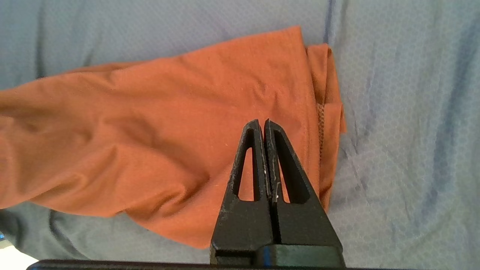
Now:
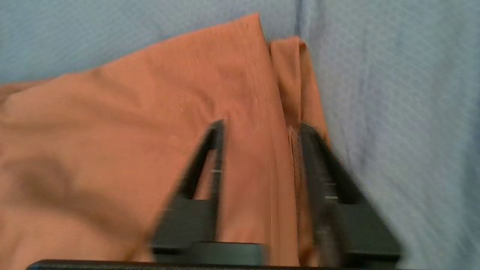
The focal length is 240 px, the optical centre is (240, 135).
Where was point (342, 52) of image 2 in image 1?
[357, 57]
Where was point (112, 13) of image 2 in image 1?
[188, 17]
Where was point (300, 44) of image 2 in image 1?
[328, 49]
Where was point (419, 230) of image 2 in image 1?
[402, 182]
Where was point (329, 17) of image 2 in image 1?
[350, 32]
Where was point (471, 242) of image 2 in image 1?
[435, 191]
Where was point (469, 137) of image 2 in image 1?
[441, 121]
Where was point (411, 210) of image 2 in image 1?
[397, 169]
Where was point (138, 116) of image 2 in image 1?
[209, 91]
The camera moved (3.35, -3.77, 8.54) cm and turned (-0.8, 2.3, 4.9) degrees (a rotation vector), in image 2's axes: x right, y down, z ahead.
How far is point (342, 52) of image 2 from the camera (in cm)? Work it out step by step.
Match in image 1: (357, 57)
Lens distortion: small
With the camera's turn undone = (357, 57) rotated by (0.8, -2.3, -4.9) degrees = (339, 46)
Disparity in y = 46 − 52 = -6 px, too small to triangulate
Estimated depth ≈ 20.0 cm
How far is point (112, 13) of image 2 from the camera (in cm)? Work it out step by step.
Match in image 1: (188, 17)
Lens distortion: small
With the camera's turn undone = (188, 17) rotated by (0.8, -2.3, -4.9) degrees = (167, 17)
Disparity in x = 167 − 112 = 55 px
Pixels from centre = 167 − 240 = -73 px
Depth = (focal length × move right − pixels from centre × move ahead) ÷ disparity = (240 × 3.35 − (-73) × 8.54) ÷ 55 = (804 − (-623.42)) ÷ 55 = 1427.42 ÷ 55 = 26.0 cm
